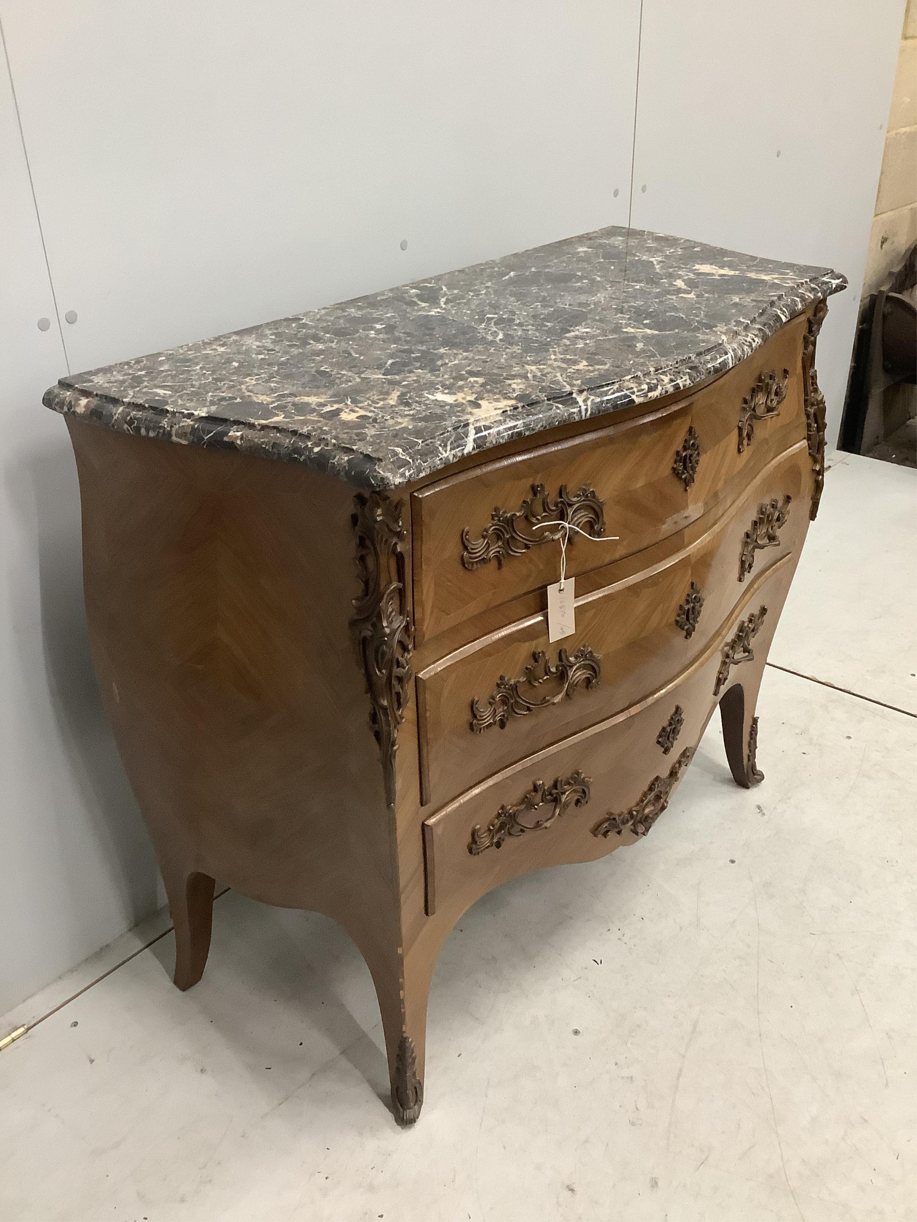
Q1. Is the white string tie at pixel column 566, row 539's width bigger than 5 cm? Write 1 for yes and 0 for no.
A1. 1

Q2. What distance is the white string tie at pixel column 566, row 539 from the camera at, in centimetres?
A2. I'd say 198.1 cm.

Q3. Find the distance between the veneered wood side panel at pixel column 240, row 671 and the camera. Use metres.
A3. It's 1.997 m away.

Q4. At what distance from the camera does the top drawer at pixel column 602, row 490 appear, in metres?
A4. Somewhere near 1.997 m.

